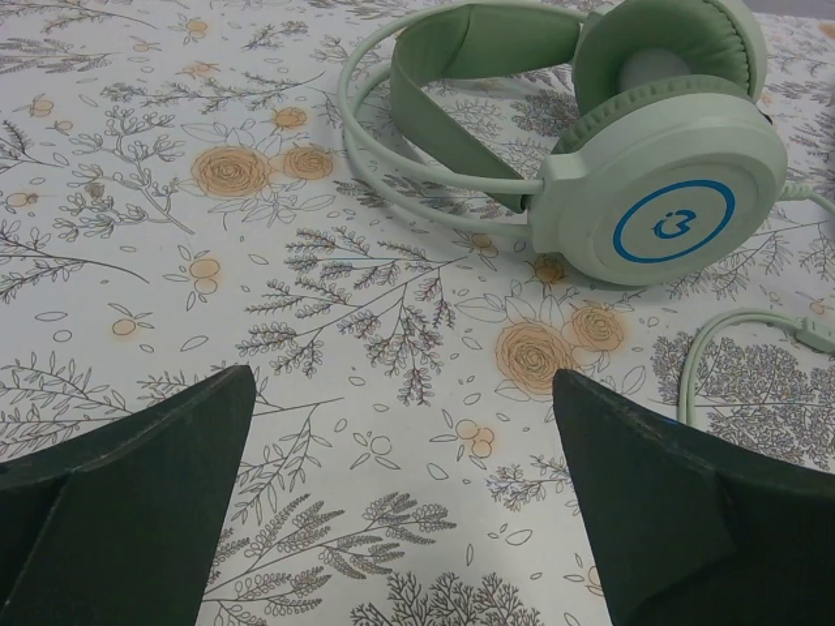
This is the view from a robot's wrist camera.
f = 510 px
- Does dragging the ear cushion at (694, 29) rightward take it away from the middle of the image?
= yes
- Which side of the gripper, left or right, faces toward the headphones in the camera image?
= right
